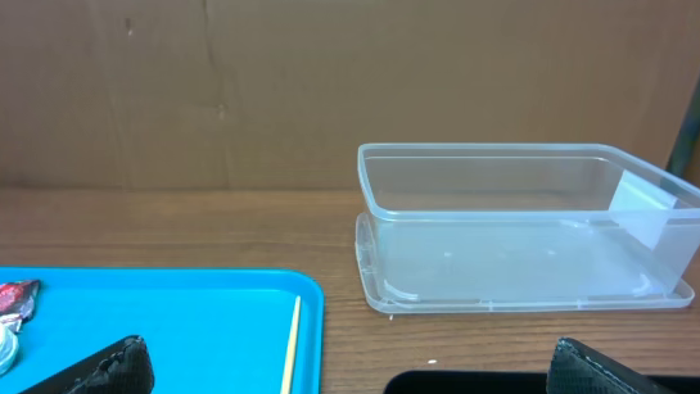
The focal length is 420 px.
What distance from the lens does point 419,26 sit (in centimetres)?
54.7

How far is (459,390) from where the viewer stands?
0.270 meters

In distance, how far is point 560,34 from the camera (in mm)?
557

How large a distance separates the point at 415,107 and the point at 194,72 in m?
0.306

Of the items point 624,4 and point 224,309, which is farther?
point 624,4

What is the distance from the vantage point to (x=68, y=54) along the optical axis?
54.7cm

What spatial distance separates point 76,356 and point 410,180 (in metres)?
0.373

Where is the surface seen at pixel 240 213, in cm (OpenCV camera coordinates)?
(-14.9, 2.3, 57.0)

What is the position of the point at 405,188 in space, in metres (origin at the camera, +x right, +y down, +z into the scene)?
(0.067, -0.011, 0.510)

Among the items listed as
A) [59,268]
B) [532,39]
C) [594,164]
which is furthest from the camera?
[532,39]

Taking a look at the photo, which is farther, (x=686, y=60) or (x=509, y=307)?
(x=686, y=60)

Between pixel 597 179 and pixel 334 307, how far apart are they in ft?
1.202

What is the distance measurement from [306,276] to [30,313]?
0.807 ft

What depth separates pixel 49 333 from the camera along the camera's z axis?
34.9 centimetres

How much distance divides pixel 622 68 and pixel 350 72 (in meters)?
0.378

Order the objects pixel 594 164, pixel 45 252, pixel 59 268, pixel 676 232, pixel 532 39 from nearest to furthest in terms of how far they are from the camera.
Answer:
pixel 676 232 < pixel 59 268 < pixel 45 252 < pixel 594 164 < pixel 532 39

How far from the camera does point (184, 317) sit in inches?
14.55

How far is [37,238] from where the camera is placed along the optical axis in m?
0.496

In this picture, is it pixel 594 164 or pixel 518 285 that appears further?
pixel 594 164

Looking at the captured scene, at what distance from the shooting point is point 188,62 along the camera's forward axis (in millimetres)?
556

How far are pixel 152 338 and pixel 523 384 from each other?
290 mm

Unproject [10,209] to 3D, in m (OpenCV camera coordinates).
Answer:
(-0.465, 0.018, 0.563)

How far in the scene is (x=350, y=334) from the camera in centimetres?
36.1
